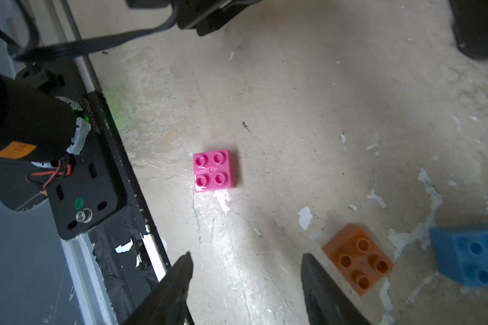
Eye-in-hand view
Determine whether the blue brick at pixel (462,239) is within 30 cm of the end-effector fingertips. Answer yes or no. Yes
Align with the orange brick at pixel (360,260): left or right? Right for the orange brick at pixel (360,260).
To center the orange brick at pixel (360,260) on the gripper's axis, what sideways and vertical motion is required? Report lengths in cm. Shift 8.1 cm right and 3.0 cm down.
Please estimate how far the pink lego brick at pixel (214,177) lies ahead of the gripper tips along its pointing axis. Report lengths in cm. 6.8 cm.
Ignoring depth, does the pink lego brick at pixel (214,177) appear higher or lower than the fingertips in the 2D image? In the 2D image, the pink lego brick at pixel (214,177) appears higher than the fingertips.
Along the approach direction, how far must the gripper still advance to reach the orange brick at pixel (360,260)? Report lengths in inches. 1.0 in or so.
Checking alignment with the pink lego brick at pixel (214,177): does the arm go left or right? Looks like left.
